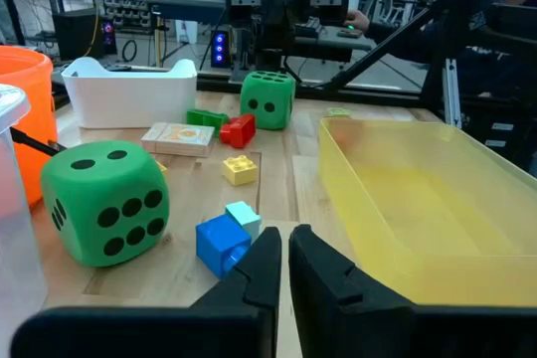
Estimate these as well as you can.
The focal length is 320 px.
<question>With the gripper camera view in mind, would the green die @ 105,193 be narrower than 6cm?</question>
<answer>no</answer>
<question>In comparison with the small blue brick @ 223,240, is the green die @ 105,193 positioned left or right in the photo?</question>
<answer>left</answer>
